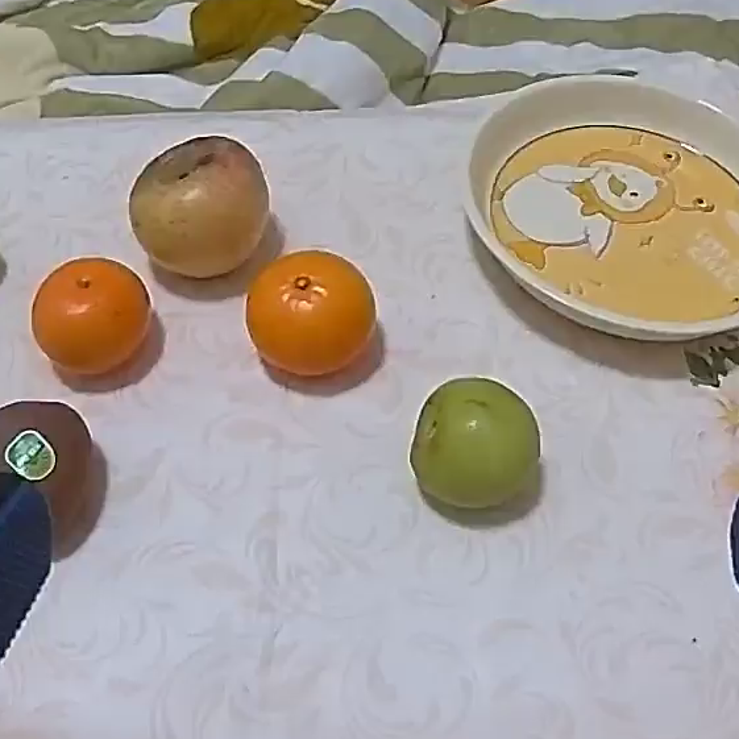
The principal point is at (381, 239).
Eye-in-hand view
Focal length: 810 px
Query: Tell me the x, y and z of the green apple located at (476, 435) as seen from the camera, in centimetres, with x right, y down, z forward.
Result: 3.5, 6.9, 30.6
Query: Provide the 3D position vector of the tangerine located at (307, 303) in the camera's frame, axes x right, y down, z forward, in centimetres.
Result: -3.4, 2.0, 34.9
